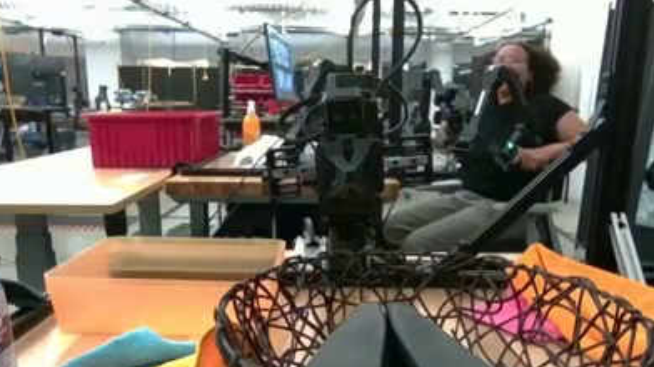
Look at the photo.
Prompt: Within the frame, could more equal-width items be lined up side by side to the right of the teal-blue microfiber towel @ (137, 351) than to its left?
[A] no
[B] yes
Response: B

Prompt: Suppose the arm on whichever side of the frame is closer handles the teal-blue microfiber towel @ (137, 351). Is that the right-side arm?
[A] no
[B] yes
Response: A

